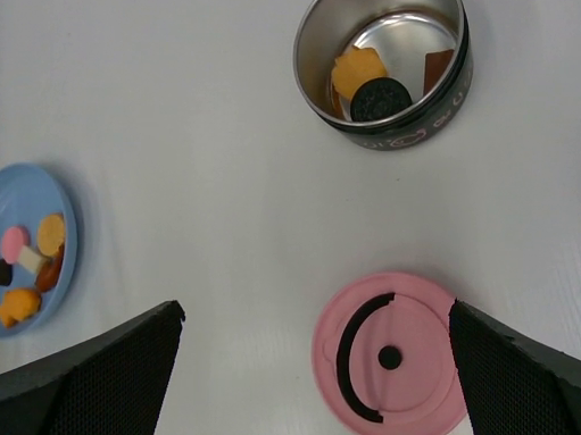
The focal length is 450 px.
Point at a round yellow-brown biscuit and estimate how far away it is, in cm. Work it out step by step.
Position in the image: (51, 231)
Edge pixels: (51, 215), (51, 256)
Span in pixels = 256 - 215 = 41 px
Real span ≈ 4.6 cm
Distance = focal length · real span / span in pixels = 450 · 4.6 / 41 = 50.5 cm
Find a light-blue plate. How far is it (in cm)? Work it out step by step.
Position in the image: (21, 193)
Edge pixels: (18, 164), (18, 333)
Span in pixels = 333 - 164 = 169 px
Real span ≈ 19.4 cm
Distance = focal length · real span / span in pixels = 450 · 19.4 / 169 = 51.7 cm
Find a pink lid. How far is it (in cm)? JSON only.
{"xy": [384, 371], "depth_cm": 31.5}
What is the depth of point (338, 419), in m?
0.326
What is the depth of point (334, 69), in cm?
34.4
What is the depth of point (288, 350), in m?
0.365
